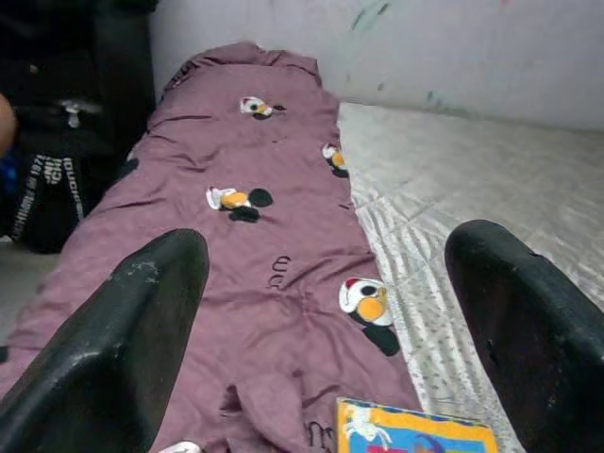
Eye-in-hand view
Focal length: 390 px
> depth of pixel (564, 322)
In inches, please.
About 2.3 in
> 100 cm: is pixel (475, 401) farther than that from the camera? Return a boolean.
False
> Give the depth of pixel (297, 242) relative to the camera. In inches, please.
About 25.1 in
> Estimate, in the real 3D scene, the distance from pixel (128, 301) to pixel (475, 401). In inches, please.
About 20.1 in
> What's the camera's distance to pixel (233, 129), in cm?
About 94.7 cm
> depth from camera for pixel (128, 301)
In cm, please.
About 6.4 cm
